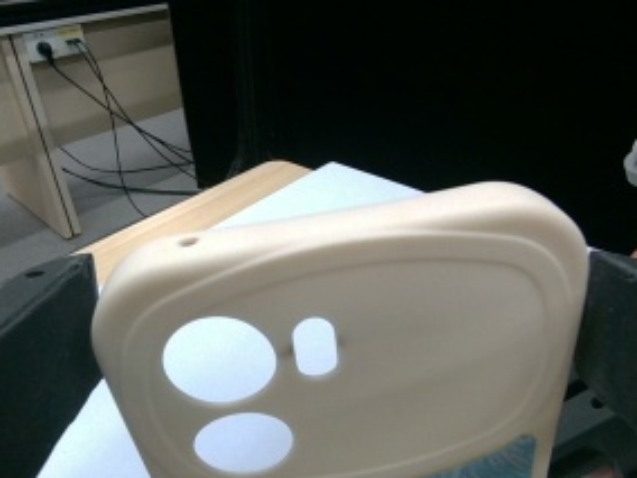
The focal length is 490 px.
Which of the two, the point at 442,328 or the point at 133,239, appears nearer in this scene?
the point at 442,328

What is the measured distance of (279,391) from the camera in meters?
0.080

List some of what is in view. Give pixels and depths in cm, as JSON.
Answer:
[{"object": "case", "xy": [407, 301], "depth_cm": 7.6}]

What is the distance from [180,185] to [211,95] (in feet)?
2.121

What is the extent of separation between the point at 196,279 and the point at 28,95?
5.185ft

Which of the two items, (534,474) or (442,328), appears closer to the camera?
(442,328)

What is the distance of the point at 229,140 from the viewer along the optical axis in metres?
1.466

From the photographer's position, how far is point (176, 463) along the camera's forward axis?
0.281 feet

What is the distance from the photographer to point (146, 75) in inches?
63.32

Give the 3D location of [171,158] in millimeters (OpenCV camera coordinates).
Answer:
(-650, -357, 2117)

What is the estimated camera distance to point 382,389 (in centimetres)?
8.2

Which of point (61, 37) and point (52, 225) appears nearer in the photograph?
point (61, 37)

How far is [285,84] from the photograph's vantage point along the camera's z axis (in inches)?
52.69

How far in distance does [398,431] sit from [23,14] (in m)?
1.116

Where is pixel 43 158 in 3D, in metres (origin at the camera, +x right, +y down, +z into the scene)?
(-0.854, -0.251, 1.466)

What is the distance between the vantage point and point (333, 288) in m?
0.073

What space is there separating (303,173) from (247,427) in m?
0.372

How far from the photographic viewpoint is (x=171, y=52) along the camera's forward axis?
1.640 metres
